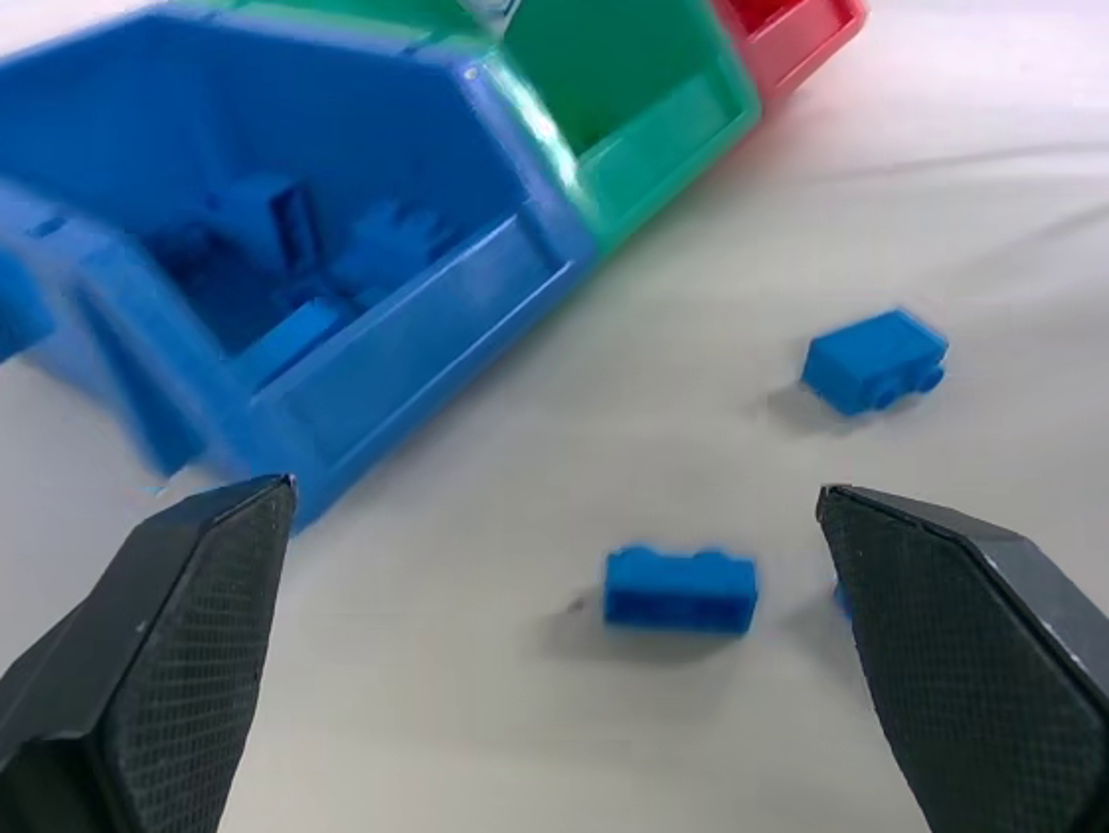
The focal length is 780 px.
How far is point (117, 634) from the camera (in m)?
0.06
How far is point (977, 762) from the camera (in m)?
0.07
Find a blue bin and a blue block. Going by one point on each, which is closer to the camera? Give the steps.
Blue bin: pixel (263, 232), depth ≈ 26.8 cm
Blue block: pixel (880, 361), depth ≈ 21.0 cm
Depths: 21.0 < 26.8
Closer: blue block
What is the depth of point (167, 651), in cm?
6.4
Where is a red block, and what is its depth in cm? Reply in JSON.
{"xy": [787, 24], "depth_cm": 31.6}
